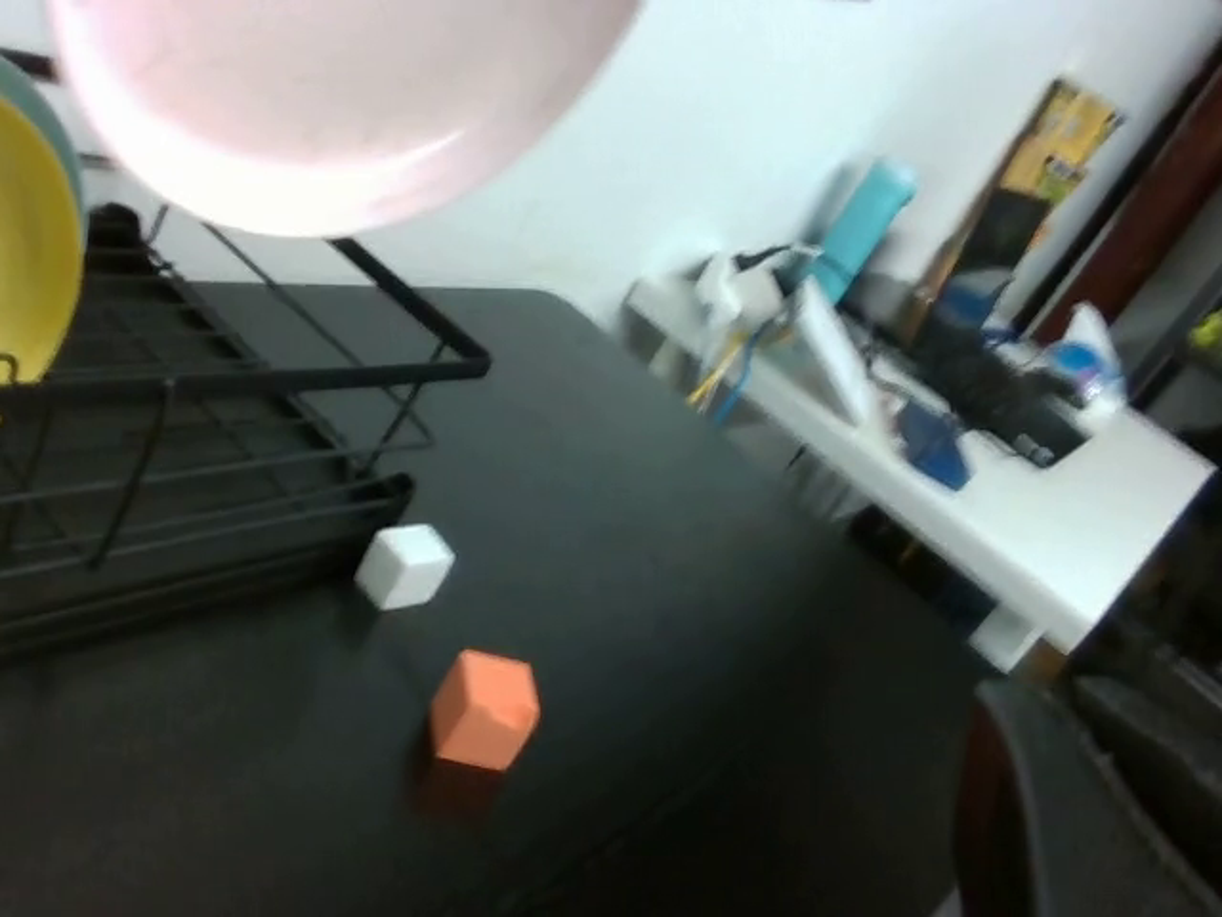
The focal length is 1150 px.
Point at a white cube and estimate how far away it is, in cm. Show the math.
Pixel: (401, 574)
Endpoints: (378, 608), (430, 525)
Apparent size = √((430 - 378)² + (608 - 525)²) = 98 px
Real size ≈ 5.4 cm
Distance = focal length × real size / apparent size = 1150 × 5.4 / 98 = 63.4 cm
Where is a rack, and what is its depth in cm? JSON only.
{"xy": [176, 476], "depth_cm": 55.9}
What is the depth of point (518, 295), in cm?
112.1
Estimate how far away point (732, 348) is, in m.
1.373
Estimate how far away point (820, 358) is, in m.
1.361
